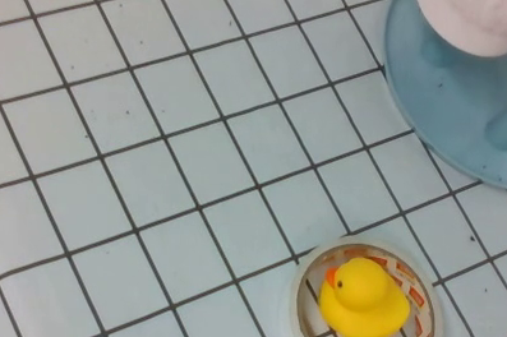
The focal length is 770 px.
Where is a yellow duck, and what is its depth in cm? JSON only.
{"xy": [362, 303], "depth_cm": 41.1}
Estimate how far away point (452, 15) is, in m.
0.452
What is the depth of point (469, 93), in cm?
51.8
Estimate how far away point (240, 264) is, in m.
0.439
